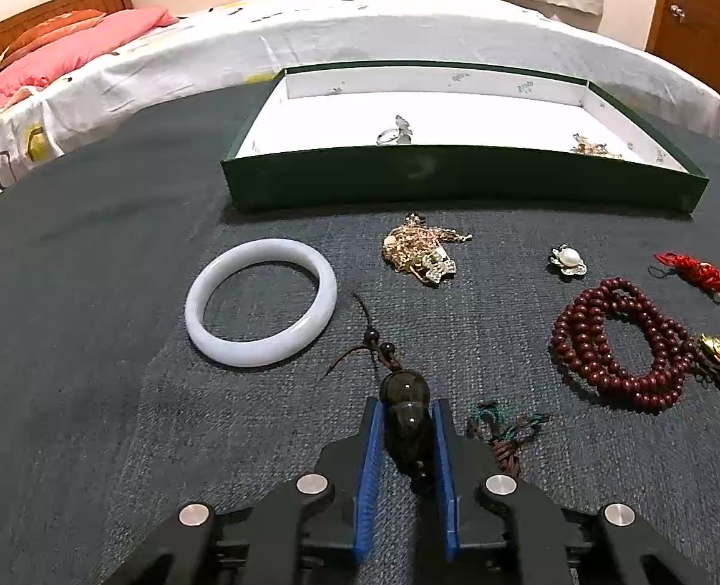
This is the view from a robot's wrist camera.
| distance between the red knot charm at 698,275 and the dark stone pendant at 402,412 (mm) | 191 |
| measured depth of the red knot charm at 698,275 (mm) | 157 |
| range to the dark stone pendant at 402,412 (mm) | 115 |
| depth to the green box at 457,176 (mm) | 200 |
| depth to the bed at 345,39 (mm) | 472 |
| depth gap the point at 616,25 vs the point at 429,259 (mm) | 1161 |
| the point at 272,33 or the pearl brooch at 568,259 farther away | point at 272,33 |
